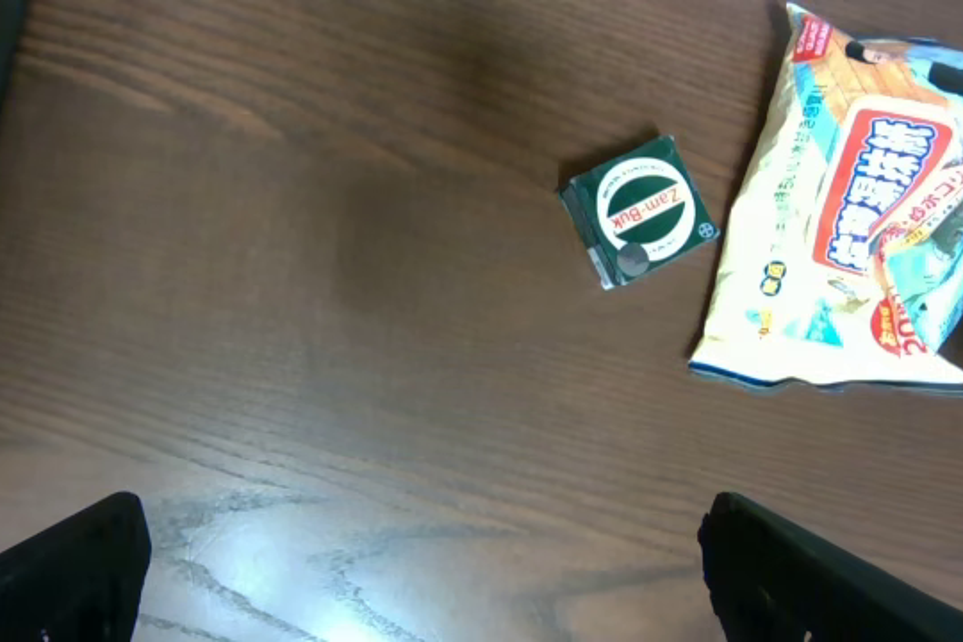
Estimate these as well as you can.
Give the distance from the end effector fingertips to the green pack near [632, 202]. Give it in centimeters. No need to be exact.
Answer:
26cm.
Relative to the hand, does the snack bag near [853, 264] fall on the left or right?
Answer:
Right.
By how much should the gripper move forward to bring its tips level with the snack bag near [853, 264]? Give it in centimeters. No need to be exact.
Answer:
21cm.
